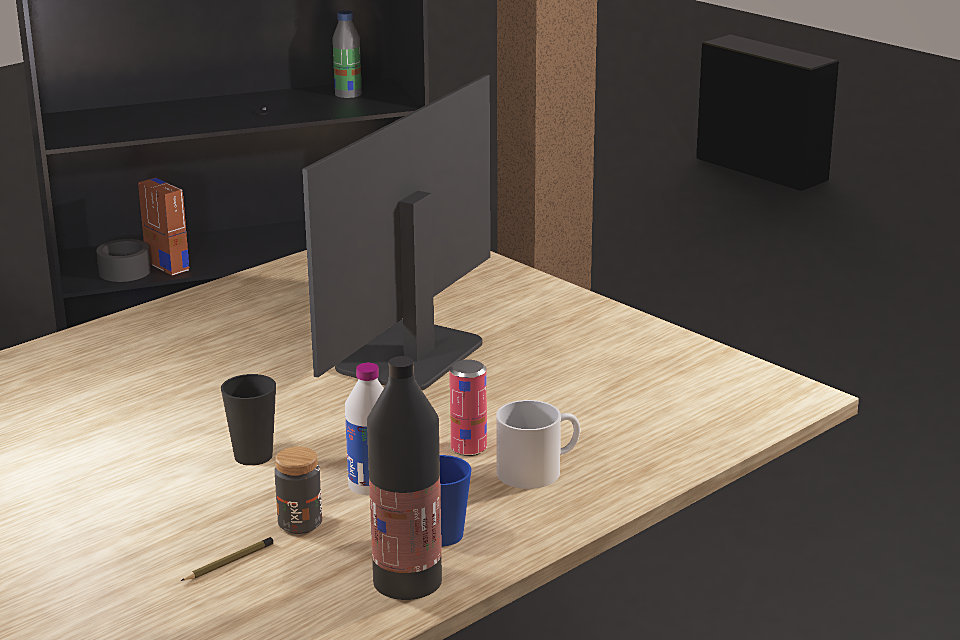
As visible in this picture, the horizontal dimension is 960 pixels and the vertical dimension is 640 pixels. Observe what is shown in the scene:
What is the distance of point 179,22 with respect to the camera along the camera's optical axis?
3227mm

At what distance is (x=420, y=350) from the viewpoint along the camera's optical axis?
8.831 feet

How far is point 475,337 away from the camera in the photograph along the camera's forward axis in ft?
9.087

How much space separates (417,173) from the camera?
8.604 feet

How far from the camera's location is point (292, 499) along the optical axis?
2.208 meters

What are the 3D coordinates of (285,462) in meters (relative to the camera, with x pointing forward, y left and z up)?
(2.199, 0.256, -0.188)

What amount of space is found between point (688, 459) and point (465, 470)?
380 millimetres

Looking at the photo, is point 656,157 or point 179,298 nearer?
point 179,298

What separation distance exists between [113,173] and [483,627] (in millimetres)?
1146

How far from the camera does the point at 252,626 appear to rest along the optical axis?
2.045 m

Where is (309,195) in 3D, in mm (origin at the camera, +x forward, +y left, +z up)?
(2367, 241, 176)

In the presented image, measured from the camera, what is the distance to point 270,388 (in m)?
2.407

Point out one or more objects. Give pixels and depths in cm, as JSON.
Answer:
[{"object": "bottle", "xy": [404, 487], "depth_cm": 202.7}, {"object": "monitor", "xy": [399, 237], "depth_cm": 261.3}]

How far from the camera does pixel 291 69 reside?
3336 millimetres

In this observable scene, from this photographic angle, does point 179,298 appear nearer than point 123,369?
No

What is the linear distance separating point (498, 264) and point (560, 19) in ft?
4.052

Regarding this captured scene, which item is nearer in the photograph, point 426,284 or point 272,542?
point 272,542

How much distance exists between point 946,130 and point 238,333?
12.031ft
